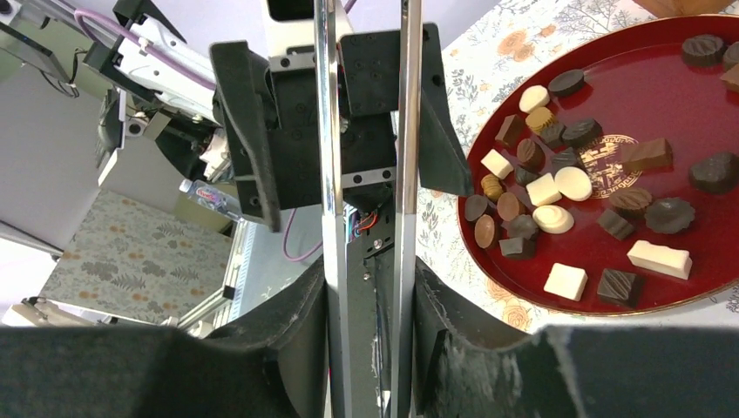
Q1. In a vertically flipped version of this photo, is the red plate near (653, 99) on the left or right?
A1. Right.

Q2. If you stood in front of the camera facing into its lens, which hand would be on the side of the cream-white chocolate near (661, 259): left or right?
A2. Left.

